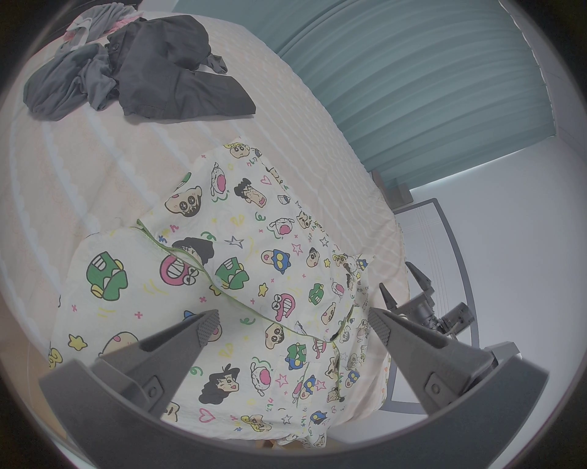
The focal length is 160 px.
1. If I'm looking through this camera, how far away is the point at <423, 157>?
44.3 inches
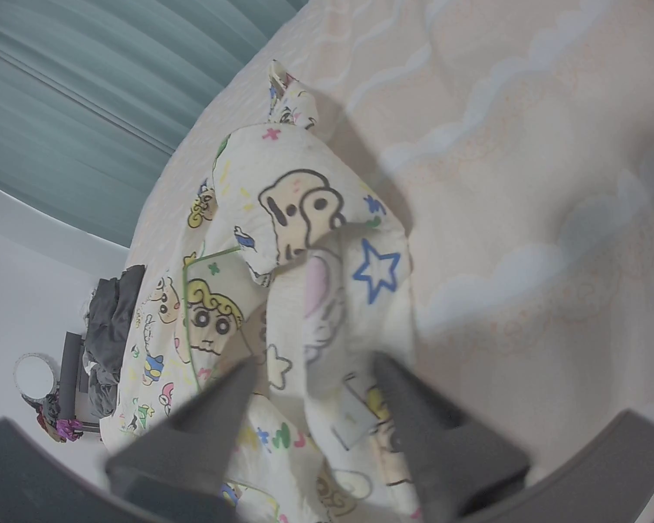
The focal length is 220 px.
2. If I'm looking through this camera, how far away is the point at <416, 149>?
4.1 inches
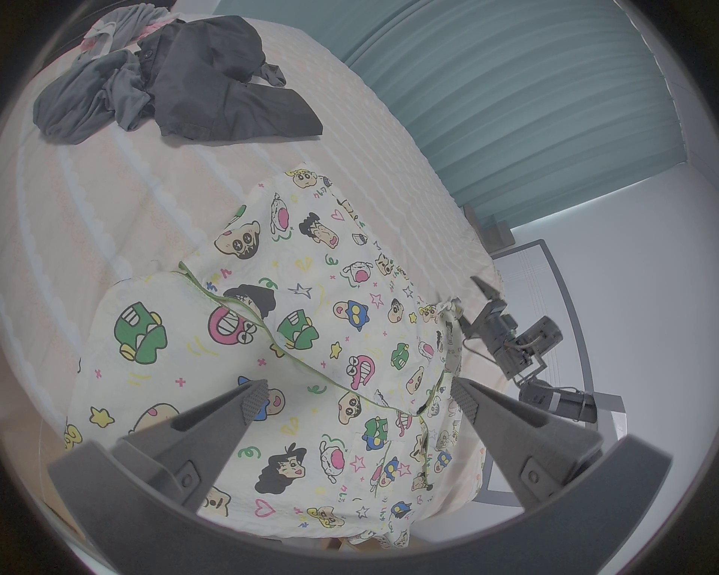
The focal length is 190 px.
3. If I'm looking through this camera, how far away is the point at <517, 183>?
42.8 inches
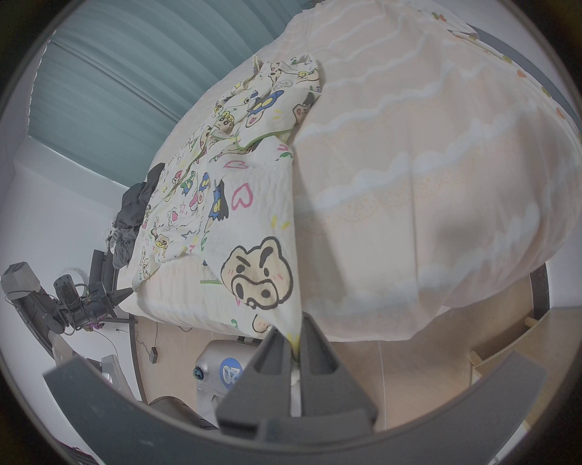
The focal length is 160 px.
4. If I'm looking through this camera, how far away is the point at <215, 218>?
5.1 inches
